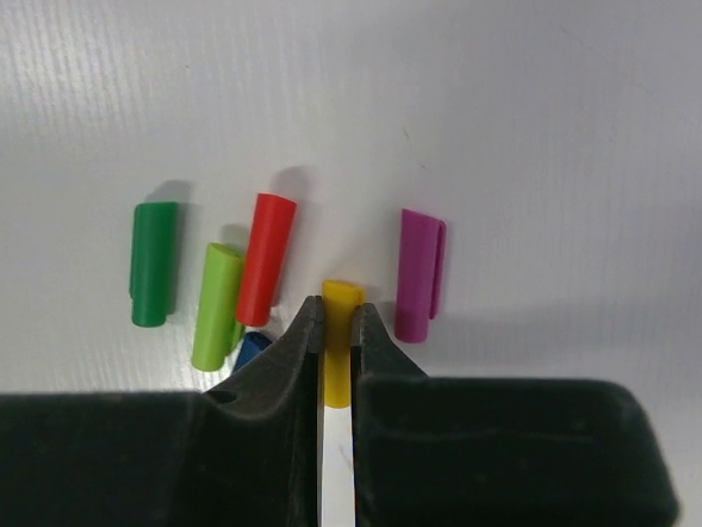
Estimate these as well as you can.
[INFO] pixel column 74, row 259 depth (from camera) (cm): 15.8
[INFO] pixel column 242, row 148 depth (from camera) (cm): 14.7
[INFO] pixel column 35, row 318 depth (from camera) (cm): 16.4
[INFO] pixel column 409, row 61 depth (from camera) (cm): 13.8
